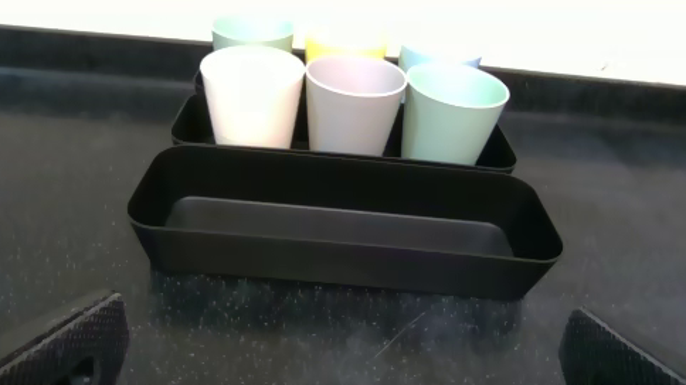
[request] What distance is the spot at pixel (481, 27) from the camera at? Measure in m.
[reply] Approx. 0.57 m
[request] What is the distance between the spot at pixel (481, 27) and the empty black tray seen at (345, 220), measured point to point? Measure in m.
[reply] Approx. 0.35 m
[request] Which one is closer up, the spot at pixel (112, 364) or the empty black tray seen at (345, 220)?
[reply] The spot at pixel (112, 364)
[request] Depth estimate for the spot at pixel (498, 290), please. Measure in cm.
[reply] Approx. 32 cm
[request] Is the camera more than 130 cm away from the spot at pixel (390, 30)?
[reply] Nope
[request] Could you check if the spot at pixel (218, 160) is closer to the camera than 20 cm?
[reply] Nope
